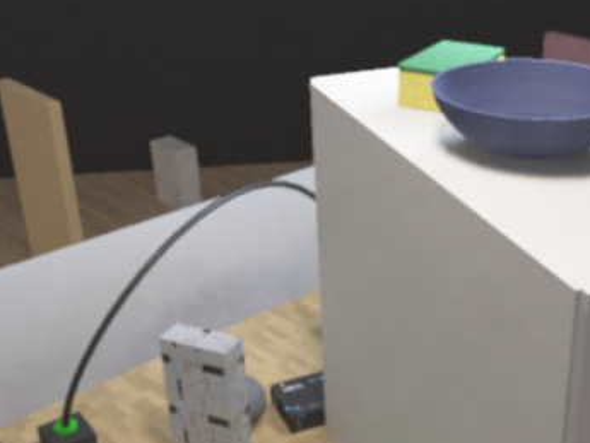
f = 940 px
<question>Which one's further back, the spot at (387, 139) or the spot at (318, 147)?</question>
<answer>the spot at (318, 147)</answer>
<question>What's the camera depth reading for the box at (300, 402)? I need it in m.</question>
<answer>It's 1.167 m away.</answer>
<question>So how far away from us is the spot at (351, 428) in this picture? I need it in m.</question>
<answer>The camera is 1.043 m from the spot at (351, 428).</answer>
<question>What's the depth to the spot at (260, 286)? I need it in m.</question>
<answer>The camera is 1.517 m from the spot at (260, 286).</answer>
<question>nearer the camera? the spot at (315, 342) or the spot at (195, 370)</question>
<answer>The spot at (195, 370) is in front.</answer>
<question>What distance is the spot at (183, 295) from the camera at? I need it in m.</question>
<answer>1.425 m from the camera.</answer>
